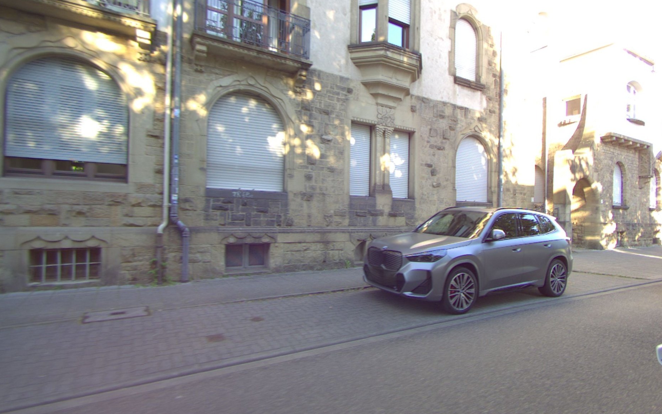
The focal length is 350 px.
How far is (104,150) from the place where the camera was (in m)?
6.57

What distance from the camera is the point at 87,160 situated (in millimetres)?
6420

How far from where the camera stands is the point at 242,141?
308 inches

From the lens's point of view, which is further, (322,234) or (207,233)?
(322,234)

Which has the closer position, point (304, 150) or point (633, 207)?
point (304, 150)

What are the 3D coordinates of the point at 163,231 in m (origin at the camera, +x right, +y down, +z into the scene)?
(-3.22, 0.45, 6.77)

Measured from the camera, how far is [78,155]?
6.37 meters

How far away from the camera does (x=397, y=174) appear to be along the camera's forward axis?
33.5 ft

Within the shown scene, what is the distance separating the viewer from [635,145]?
1735cm

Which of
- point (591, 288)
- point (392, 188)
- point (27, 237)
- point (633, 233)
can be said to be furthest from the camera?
point (633, 233)

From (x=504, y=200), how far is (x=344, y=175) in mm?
6745

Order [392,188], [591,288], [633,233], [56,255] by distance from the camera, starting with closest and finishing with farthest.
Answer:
1. [56,255]
2. [591,288]
3. [392,188]
4. [633,233]

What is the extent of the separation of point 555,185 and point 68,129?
16.3 metres

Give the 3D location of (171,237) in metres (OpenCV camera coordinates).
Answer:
(-3.11, 0.58, 6.87)

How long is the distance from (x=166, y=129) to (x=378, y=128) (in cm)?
529

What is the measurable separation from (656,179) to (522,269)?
19825 mm

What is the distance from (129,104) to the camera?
6593 millimetres

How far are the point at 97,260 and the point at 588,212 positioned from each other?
18377 mm

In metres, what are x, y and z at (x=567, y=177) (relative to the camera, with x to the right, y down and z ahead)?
(9.82, -1.18, 14.53)

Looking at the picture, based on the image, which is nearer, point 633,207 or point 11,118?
point 11,118

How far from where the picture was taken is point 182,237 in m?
6.80

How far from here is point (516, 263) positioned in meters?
6.08

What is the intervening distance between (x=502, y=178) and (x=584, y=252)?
4.78 m
